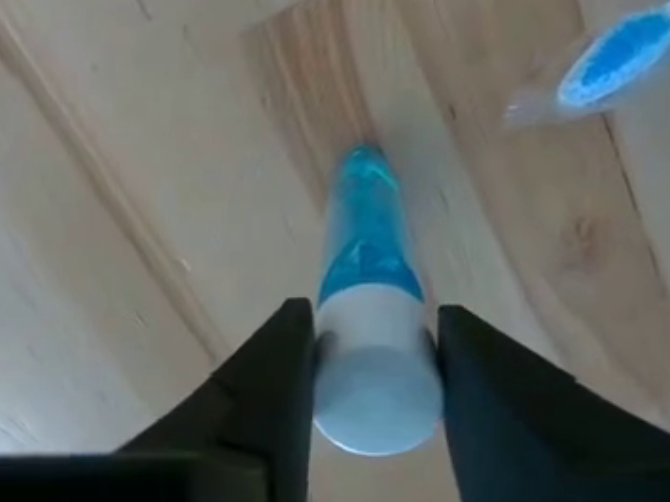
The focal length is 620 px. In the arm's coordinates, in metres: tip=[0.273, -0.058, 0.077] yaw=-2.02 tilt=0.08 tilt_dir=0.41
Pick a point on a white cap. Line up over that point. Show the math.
White cap: at (373, 376)
Spot straight below the gripper: (374, 330)
Offset right in the picture ≈ 0.000 m
Offset up in the picture ≈ 0.001 m
Picture right, in the arm's axes = (cos(yaw), sin(yaw)) = (cos(-2.02), sin(-2.02)) = (-0.434, -0.901)
Picture up, in the arm's axes = (-sin(yaw), cos(yaw)) = (0.901, -0.434)
Move = offset right × picture right + offset up × picture up = 0.000 × (-0.434, -0.901) + 0.001 × (0.901, -0.434) = (0.001, 0.000) m
Goal = tip + move = (0.273, -0.058) + (0.001, 0.000) = (0.274, -0.058) m
Length of the move = √(0.001² + 0.000²) = 0.001 m
Lined up already (within 0.02 m)? 0.001 < 0.02, so yes
